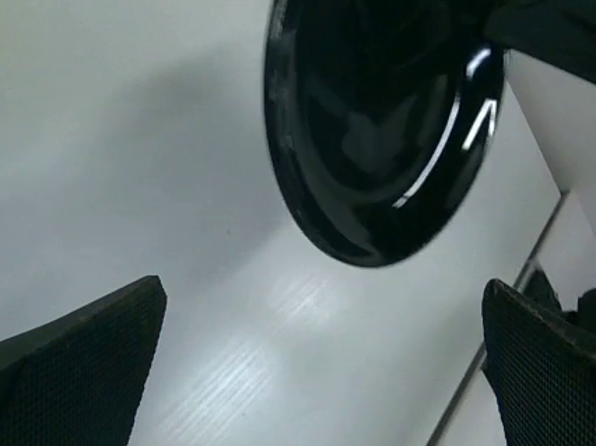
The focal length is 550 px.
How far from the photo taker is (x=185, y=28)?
0.422 metres

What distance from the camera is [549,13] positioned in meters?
0.235

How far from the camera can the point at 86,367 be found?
106 millimetres

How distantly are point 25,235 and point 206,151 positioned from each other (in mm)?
138

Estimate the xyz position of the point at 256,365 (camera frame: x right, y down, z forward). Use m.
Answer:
(-0.030, 0.104, 0.403)

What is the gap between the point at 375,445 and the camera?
1.514 feet

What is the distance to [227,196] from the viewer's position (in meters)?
0.416

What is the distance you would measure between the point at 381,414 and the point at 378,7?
1.188ft

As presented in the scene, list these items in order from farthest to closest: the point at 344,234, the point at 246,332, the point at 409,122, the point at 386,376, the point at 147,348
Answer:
the point at 386,376 → the point at 246,332 → the point at 409,122 → the point at 344,234 → the point at 147,348

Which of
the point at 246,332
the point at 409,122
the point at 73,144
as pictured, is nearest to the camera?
the point at 409,122

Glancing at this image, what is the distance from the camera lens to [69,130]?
35.1 centimetres

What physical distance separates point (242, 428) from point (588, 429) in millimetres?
337

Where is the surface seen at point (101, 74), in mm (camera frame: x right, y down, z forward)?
(-129, -98, 372)

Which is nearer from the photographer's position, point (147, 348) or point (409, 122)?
point (147, 348)

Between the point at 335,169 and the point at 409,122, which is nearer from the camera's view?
the point at 335,169

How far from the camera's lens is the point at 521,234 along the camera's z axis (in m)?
0.692

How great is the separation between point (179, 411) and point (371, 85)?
247 millimetres

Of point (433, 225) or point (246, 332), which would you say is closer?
point (433, 225)

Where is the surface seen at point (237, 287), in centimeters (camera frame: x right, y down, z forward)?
(-4.4, 4.7, 40.6)

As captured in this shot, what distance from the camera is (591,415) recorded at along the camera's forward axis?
0.078 m

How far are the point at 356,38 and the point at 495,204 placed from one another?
0.505 meters

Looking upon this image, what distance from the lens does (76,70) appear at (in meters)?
0.361

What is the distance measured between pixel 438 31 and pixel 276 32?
0.107 metres
